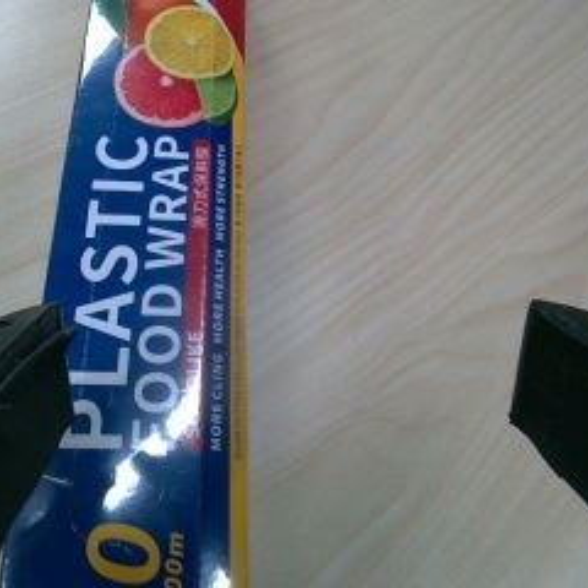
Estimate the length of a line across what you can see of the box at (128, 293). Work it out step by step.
Physical span ≈ 4.7 cm
Opposite edges: (45, 293), (241, 293)
Apparent span = 241 - 45 = 196 px
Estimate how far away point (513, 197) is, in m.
0.241
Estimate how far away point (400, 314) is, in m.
0.205
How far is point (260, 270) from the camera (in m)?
0.201
